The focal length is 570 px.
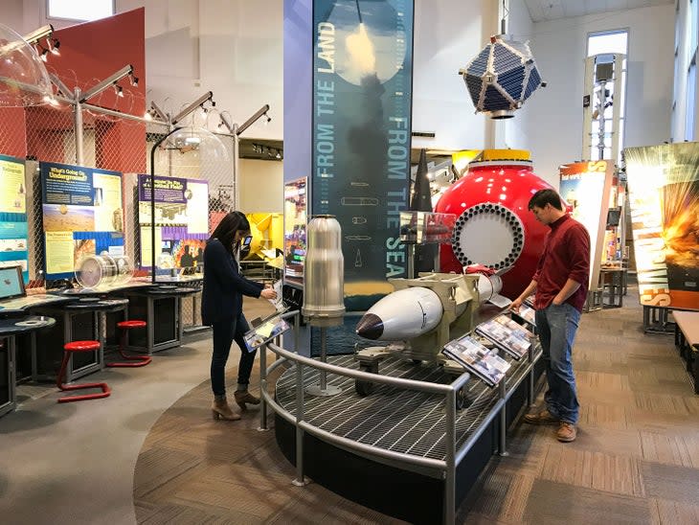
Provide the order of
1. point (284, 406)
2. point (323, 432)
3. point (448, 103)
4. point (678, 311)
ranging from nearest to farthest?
point (323, 432) → point (284, 406) → point (678, 311) → point (448, 103)

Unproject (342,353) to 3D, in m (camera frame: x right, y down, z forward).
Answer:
(-0.07, 0.88, 5.55)

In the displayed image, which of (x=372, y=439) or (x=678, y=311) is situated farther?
(x=678, y=311)

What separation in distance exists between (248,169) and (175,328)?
11.5m

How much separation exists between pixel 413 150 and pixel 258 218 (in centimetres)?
446

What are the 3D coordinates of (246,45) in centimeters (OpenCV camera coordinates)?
(-245, -517, 1366)

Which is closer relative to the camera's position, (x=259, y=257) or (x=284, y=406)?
(x=284, y=406)

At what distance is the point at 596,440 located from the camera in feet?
13.5

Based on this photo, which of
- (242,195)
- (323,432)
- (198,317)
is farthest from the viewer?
(242,195)

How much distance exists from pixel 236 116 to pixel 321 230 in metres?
10.6

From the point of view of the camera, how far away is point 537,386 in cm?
542

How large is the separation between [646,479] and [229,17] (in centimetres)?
1322

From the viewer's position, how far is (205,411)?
4750mm

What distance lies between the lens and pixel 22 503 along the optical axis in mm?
3160

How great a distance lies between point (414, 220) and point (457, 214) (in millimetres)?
977

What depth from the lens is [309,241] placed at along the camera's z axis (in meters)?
3.70

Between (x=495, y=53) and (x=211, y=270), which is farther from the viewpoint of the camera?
(x=495, y=53)

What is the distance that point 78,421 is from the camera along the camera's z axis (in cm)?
453

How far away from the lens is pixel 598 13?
18.3 meters

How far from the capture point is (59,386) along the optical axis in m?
5.24

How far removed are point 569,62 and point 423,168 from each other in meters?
15.5

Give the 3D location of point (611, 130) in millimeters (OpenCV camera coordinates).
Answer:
(7072, -3555, 15484)

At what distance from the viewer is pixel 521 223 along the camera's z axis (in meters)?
4.77
